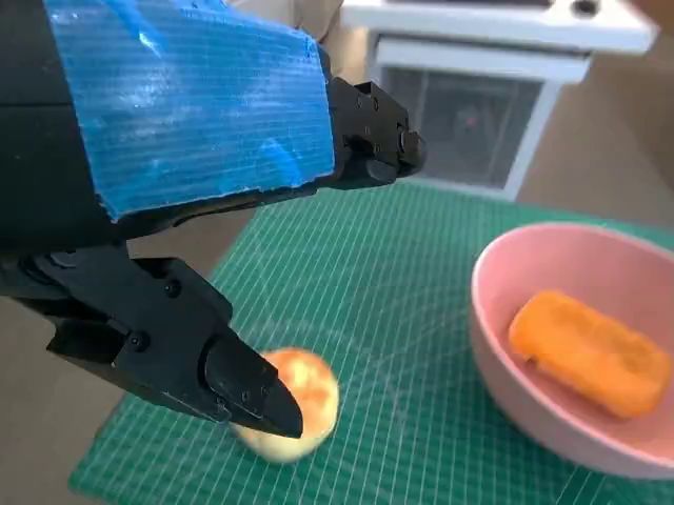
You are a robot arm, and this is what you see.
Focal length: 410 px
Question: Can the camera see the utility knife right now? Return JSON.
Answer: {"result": false}

